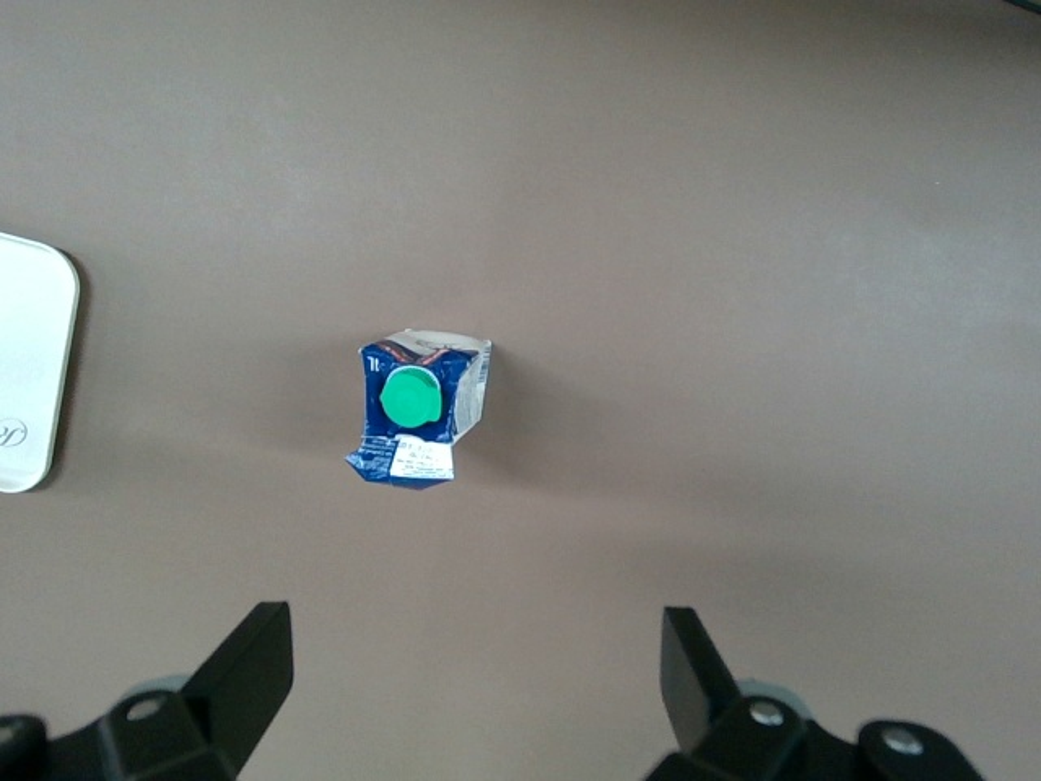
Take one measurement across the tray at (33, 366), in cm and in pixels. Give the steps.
True size ~ 20.6 cm
Opposite edges: (40, 243), (40, 482)
Size in the image = 482 - 243 = 239 px
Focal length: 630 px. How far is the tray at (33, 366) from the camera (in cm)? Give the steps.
Distance from the camera = focal length * true size / size in the image = 630 * 20.6 / 239 = 54.3 cm
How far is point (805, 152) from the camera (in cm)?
51.8
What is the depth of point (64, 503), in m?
0.56
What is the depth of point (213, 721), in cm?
11.4
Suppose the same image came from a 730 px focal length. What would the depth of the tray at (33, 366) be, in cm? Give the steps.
Distance from the camera = focal length * true size / size in the image = 730 * 20.6 / 239 = 62.9 cm
